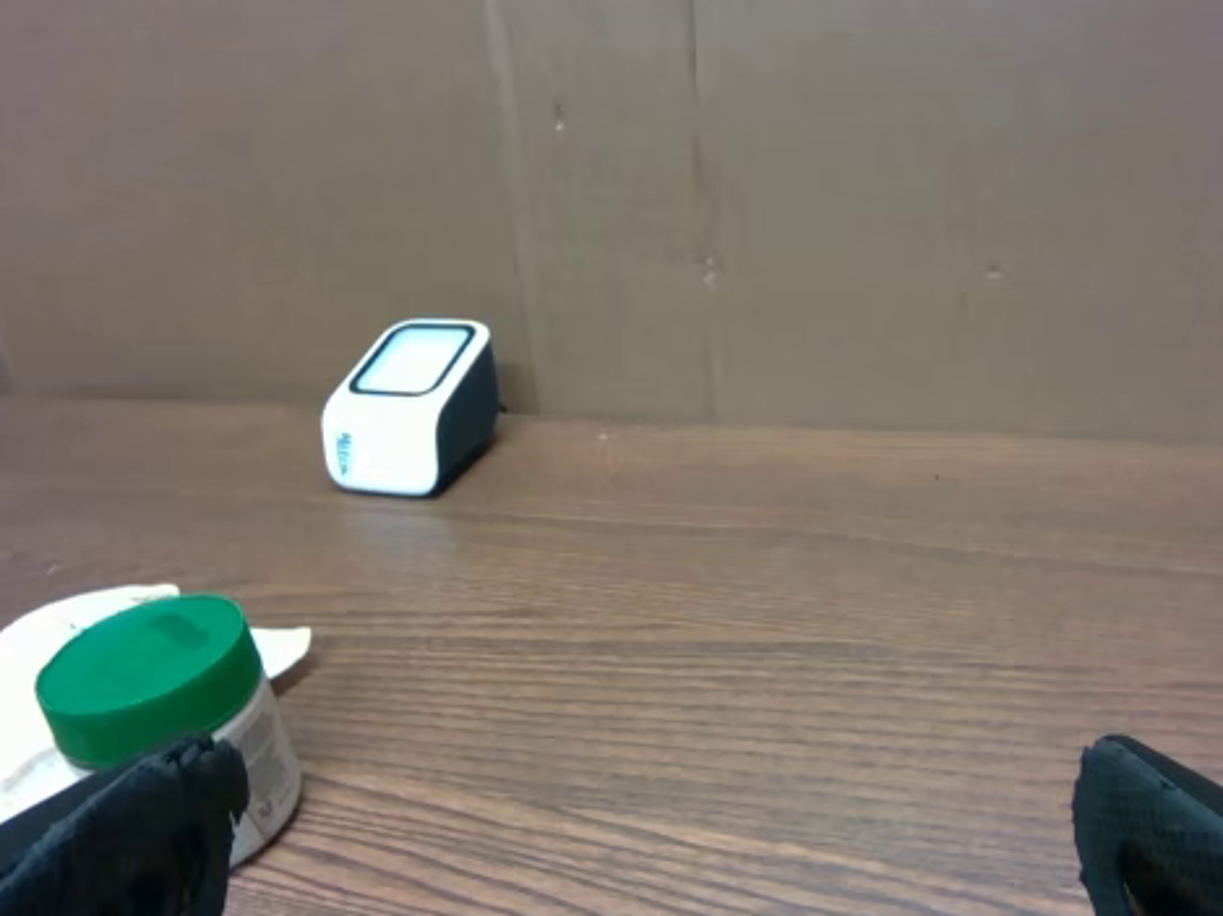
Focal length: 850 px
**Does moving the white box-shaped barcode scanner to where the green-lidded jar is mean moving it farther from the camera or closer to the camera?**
Closer

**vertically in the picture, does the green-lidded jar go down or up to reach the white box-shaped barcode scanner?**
Up

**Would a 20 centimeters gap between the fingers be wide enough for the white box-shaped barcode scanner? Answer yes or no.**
Yes

